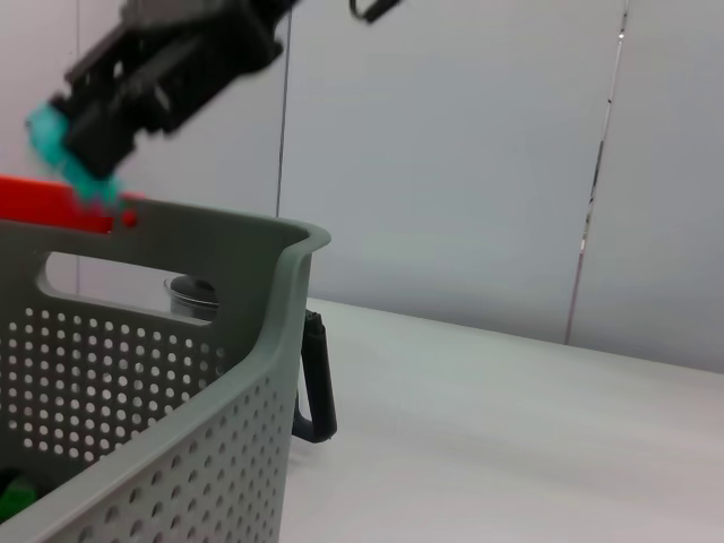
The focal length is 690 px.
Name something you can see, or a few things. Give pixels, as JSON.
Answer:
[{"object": "teal block", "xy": [48, 134]}]

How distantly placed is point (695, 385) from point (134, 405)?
1.962 ft

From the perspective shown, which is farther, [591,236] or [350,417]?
[591,236]

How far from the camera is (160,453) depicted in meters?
0.185

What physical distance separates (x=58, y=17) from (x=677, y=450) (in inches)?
23.58

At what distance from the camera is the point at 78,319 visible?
392 mm

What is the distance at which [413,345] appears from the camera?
764 millimetres

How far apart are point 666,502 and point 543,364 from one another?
26.3cm

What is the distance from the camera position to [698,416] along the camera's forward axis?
65.2 cm

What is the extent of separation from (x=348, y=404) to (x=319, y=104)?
1.386 feet

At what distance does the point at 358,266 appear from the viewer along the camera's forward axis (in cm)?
89.8

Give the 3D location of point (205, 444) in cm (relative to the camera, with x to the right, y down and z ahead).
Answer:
(-4.9, 5.5, 22.6)

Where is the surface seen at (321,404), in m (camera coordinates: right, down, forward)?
(-0.023, 0.089, 0.478)

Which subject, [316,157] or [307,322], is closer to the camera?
[307,322]

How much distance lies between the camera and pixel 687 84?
0.757 metres

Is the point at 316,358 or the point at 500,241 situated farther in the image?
the point at 500,241

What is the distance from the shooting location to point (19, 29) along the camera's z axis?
49.2cm

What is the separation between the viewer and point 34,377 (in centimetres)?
40.0
